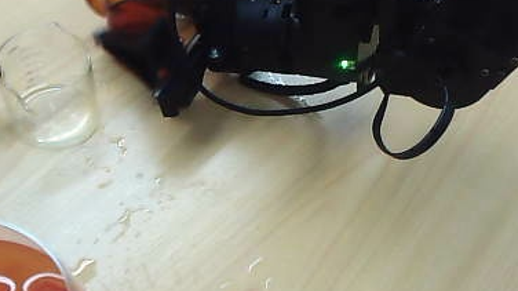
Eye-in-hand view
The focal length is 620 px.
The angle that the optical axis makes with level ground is 52°.
